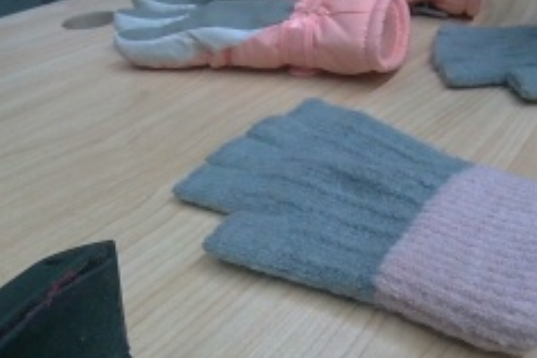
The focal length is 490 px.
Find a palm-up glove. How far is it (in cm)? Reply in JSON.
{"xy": [329, 23], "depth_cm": 27.9}
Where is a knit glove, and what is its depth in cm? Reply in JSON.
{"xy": [406, 227], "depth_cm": 17.4}
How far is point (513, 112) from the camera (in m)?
0.263
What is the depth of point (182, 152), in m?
0.247
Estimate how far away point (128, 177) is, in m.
0.232
